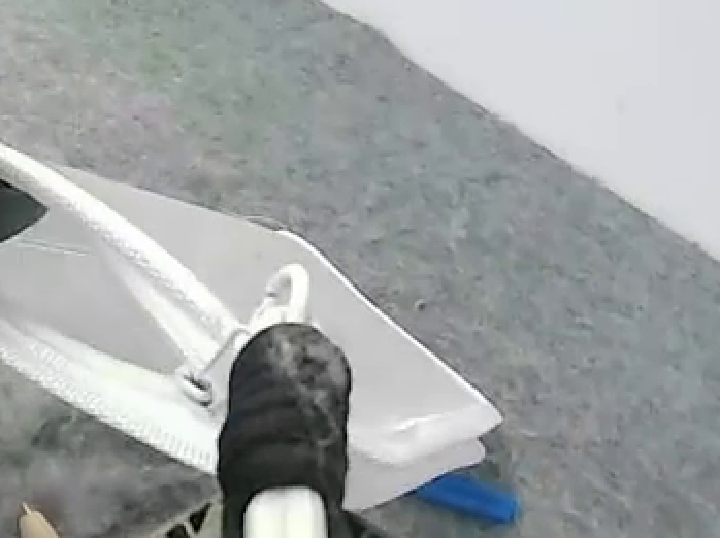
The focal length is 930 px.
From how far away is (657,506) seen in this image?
15.11 inches

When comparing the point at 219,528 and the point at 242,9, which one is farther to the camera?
the point at 242,9

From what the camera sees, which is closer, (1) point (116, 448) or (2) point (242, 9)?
(1) point (116, 448)

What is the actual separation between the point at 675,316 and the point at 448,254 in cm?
12.3

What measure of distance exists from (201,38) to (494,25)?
6.86 inches

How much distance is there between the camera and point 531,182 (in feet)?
1.731

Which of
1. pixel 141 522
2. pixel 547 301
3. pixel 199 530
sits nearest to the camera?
pixel 199 530

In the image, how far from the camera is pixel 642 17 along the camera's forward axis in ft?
1.699

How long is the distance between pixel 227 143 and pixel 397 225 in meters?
0.097

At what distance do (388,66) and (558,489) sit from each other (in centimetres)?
29.2

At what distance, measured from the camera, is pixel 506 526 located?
355mm

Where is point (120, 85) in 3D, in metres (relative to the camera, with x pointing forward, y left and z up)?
(0.489, 0.124, 0.094)

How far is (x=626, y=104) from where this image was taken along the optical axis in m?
0.548

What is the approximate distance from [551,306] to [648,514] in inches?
4.56

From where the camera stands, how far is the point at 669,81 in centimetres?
52.6

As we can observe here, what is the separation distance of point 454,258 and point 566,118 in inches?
6.35

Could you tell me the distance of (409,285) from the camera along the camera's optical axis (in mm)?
440

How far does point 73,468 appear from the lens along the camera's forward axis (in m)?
0.318

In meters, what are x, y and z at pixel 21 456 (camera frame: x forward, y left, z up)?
(0.318, 0.118, -0.065)

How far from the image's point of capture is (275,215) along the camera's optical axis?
451 millimetres

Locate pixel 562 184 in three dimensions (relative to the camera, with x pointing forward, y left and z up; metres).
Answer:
(0.536, -0.115, 0.048)

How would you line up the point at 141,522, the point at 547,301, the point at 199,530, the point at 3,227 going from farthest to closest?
1. the point at 547,301
2. the point at 141,522
3. the point at 3,227
4. the point at 199,530

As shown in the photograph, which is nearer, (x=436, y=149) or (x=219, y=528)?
(x=219, y=528)
